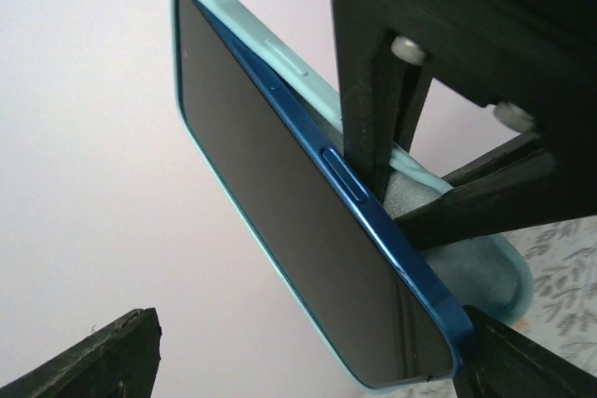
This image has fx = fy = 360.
how much to move the arm left or right and up or down so it lines up with the phone @ (x=308, y=224)
Give it in meters. 0.002 m right; 0.017 m up
Which side of the fingers is the case @ (x=481, y=269) on, and how far over? Give it in meters. 0.044 m right
After a 0.011 m push forward along its pointing axis, is the end effector still shy of the phone @ (x=308, y=224)? yes
